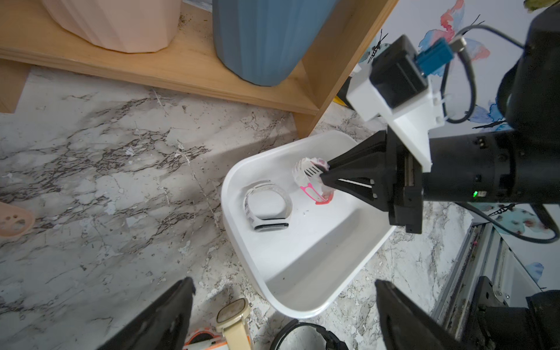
How far in front of the end effector tip, along its axis, is the beige watch at column 232, row 325, in cm? Reply in plain English.
Answer:
3.7 cm in the pointing direction.
Exercise: find the lateral displacement from the fingertips to the beige watch at column 232, row 325. Measure in cm. Reply in plain English.
Answer:
About 4.4 cm left.
To get the beige watch at column 232, row 325 straight ahead of the gripper, up or down in its camera view? Reply in plain English.
Answer:
Looks like down.
